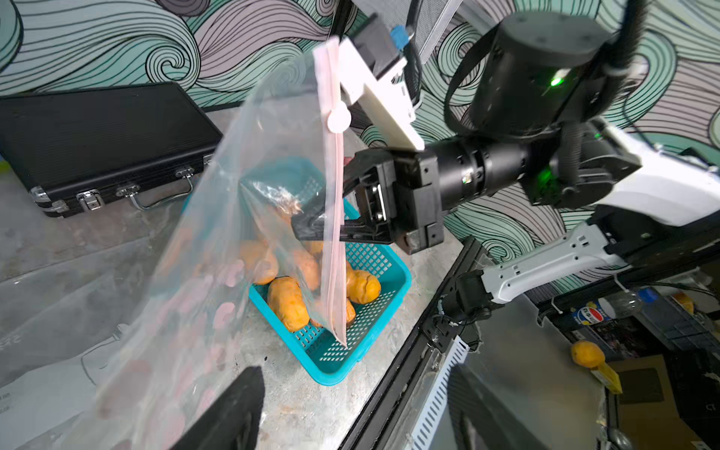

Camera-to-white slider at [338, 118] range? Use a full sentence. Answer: The estimated depth of the white slider at [338, 118] from the camera is 14.6 centimetres.
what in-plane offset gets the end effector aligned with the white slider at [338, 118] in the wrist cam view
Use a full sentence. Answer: The in-plane displacement between the gripper axis and the white slider at [338, 118] amounts to 1.0 centimetres to the left and 7.6 centimetres up.
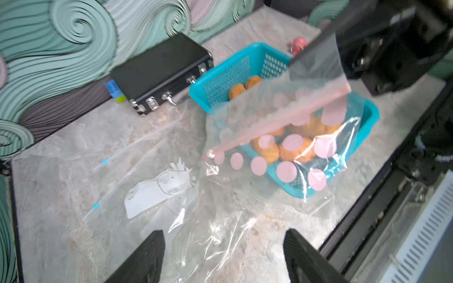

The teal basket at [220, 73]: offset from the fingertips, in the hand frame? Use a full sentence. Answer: Expressed in the hand's own frame, the displacement to the teal basket at [220, 73] is 0.8 centimetres to the left, 5.4 centimetres up and 40.4 centimetres forward.
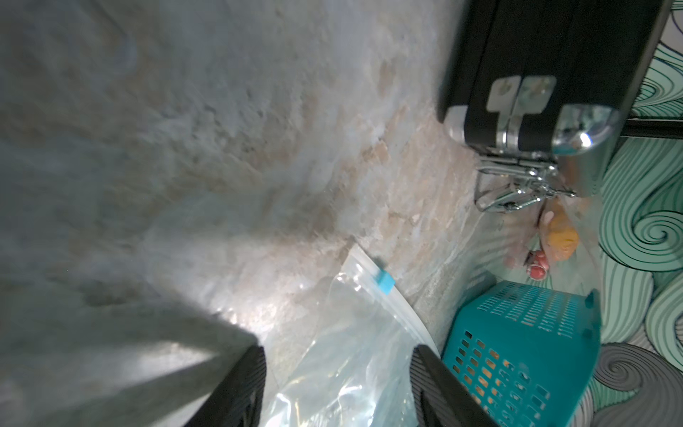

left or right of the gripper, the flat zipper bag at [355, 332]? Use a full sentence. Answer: With the gripper as reference, the flat zipper bag at [355, 332] sits to the right.
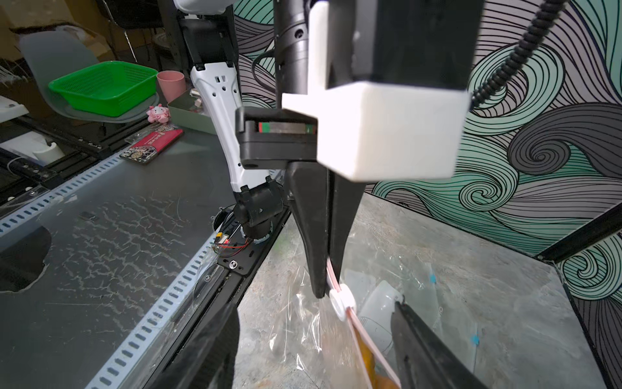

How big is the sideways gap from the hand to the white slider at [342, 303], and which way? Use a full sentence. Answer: The lateral shift required before the jaws line up with the white slider at [342, 303] is 1.3 centimetres to the right.
